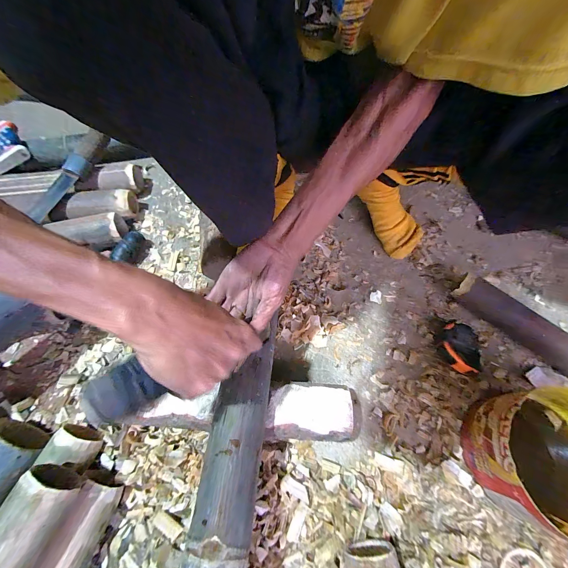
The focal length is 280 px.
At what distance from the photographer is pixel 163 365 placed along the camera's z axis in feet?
0.67

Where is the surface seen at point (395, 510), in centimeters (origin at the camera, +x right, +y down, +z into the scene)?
(13.6, 27.9, 34.0)

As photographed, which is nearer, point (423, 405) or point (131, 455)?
point (131, 455)

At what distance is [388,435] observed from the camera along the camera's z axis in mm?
385

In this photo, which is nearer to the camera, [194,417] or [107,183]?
[194,417]

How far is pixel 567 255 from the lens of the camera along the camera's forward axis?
1.722 ft

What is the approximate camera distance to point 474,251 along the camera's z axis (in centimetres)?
53.8

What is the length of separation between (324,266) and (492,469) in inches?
13.95

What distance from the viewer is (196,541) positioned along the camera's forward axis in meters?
0.25

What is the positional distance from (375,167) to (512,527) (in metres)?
0.45

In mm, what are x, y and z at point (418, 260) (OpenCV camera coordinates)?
(252, -44, 519)

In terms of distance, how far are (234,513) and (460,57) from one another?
0.44 metres

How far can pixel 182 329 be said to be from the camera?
0.687 feet

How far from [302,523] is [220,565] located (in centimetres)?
13.5

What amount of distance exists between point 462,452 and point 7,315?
1.986ft

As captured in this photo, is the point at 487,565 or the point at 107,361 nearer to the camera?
the point at 487,565

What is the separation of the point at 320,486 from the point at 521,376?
0.34m

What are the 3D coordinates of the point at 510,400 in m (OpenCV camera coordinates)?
(0.272, 0.140, 0.332)

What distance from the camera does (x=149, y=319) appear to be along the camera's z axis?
19.6 cm

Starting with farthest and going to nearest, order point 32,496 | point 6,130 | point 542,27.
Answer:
1. point 6,130
2. point 32,496
3. point 542,27

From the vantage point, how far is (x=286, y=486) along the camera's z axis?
34.0cm

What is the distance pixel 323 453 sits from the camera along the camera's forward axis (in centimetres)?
37.9

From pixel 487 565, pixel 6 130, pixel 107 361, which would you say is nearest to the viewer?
pixel 487 565
